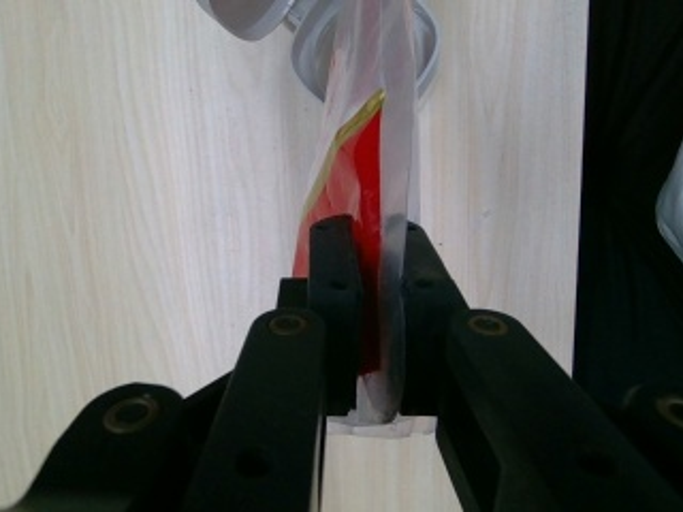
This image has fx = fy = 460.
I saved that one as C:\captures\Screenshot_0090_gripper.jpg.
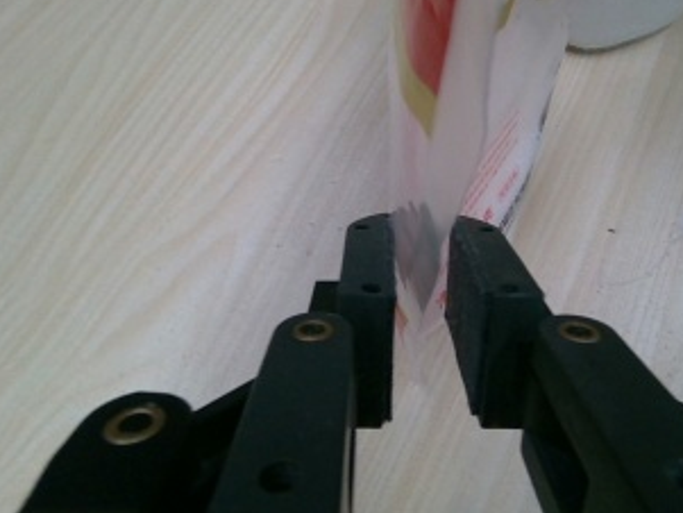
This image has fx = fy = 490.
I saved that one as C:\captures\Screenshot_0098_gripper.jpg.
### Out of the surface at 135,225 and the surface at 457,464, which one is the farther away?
the surface at 135,225

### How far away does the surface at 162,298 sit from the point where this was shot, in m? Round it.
0.20 m

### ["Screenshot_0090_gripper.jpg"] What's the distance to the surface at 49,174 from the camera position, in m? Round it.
0.41 m

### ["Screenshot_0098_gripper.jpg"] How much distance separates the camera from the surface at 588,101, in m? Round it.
0.21 m

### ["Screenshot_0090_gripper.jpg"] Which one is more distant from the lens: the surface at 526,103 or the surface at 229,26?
the surface at 526,103

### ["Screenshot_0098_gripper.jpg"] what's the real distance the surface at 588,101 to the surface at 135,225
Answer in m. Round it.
0.21 m

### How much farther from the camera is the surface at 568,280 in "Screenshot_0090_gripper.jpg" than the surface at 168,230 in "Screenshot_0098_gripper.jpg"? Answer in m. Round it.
0.14 m

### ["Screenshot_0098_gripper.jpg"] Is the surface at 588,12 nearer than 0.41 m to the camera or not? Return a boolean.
true

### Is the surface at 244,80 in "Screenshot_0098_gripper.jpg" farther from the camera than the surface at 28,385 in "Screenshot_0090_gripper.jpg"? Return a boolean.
false

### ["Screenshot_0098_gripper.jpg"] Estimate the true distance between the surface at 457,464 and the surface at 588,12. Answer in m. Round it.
0.19 m

